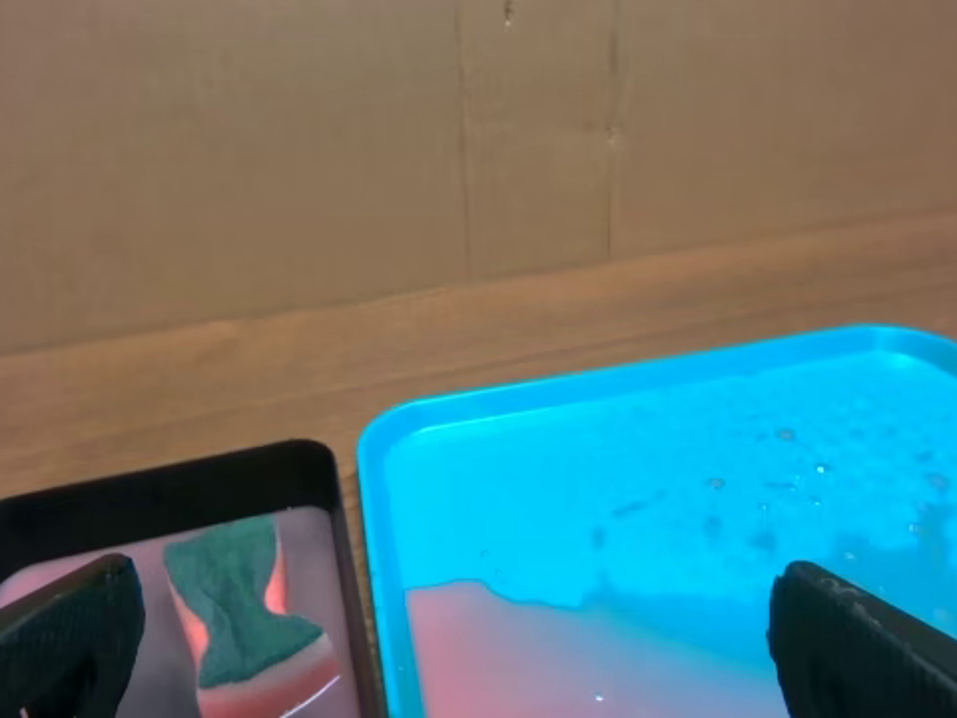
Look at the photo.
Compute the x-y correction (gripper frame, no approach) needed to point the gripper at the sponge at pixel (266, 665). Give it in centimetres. left 7.3 / down 14.4
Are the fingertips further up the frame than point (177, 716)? yes
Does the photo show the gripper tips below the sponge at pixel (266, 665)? no
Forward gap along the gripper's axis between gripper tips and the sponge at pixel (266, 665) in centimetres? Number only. 10.1
